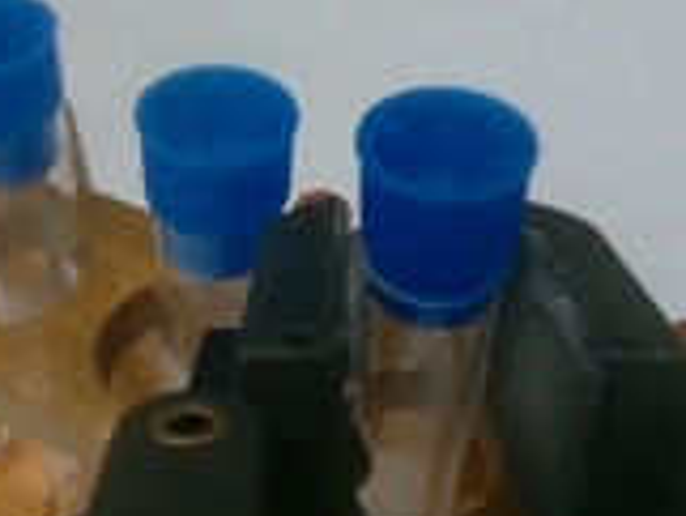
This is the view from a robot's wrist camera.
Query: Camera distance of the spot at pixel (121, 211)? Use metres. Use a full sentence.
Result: Relative to the camera, the spot at pixel (121, 211) sits at a depth of 0.133 m.
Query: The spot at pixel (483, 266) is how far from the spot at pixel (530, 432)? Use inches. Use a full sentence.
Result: The straight-line distance between the spot at pixel (530, 432) and the spot at pixel (483, 266) is 0.7 in.
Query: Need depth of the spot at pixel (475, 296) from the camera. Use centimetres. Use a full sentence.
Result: The spot at pixel (475, 296) lies at roughly 8.0 cm from the camera.
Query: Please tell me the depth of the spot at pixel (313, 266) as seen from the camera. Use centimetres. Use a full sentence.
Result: Looking through the camera, the spot at pixel (313, 266) is about 8.2 cm away.
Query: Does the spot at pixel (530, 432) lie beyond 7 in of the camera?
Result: no
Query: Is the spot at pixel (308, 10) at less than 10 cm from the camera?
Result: no
